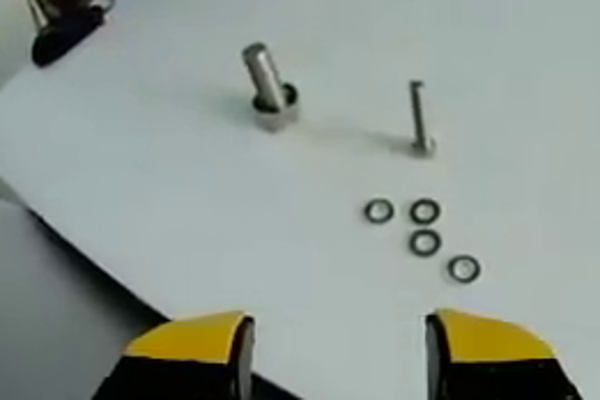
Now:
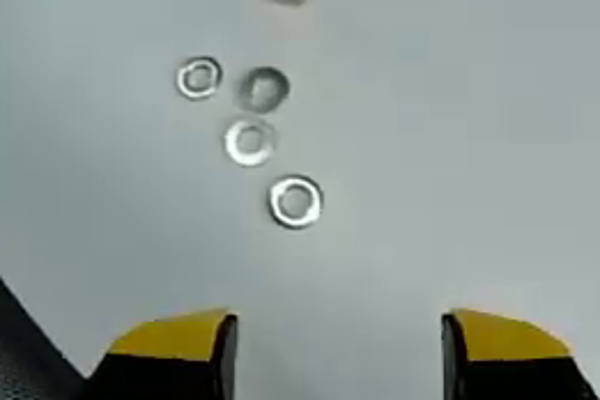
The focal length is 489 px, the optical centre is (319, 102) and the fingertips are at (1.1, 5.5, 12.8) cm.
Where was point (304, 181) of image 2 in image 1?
[466, 259]
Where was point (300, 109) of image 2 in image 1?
[453, 220]
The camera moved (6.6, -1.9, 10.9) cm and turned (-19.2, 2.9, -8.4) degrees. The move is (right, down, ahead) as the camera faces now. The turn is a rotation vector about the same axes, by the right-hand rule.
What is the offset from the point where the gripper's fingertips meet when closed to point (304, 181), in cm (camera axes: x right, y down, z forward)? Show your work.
In image 1: (466, 259)
Lens distortion: too large to triangulate
Depth by eye ≈ 16.9 cm
Right of the camera = (x − centre x) × depth / focal length = (304 − 319) × 16.9 / 489 = -0.5 cm
Down from the camera = (y − centre y) × depth / focal length = (181 − 102) × 16.9 / 489 = 2.7 cm
Offset = (right, down, depth) − fingertips = (-0.5, 2.7, 16.9) − (1.1, 5.5, 12.8) = (-1.6, -2.8, 4.1) cm
If I closed now, would that point be between the fingertips? no
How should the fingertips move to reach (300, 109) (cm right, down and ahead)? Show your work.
In image 1: (453, 220)
Lens distortion: small
Without the rotation = (453, 220) rotated by (19.2, -2.9, 8.4) degrees = (417, 70)
Parallax in x = 417 − 300 = 117 px
Pixels from centre = 417 − 319 = 98 px
Depth = (focal length × move right − pixels from centre × move ahead) / parallax = (489 × 6.6 − 98 × 10.9) / 117 = (3227.4 − 1068.2) / 117 = 2159.2 / 117 = 18.5 cm
Right of the camera = (x − centre x) × depth / focal length = (300 − 319) × 18.5 / 489 = -0.7 cm
Down from the camera = (y − centre y) × depth / focal length = (109 − 102) × 18.5 / 489 = 0.3 cm
Offset = (right, down, depth) − fingertips = (-0.7, 0.3, 18.5) − (1.1, 5.5, 12.8) = (-1.8, -5.2, 5.7) cm
If I closed now, would that point be between the fingertips? no
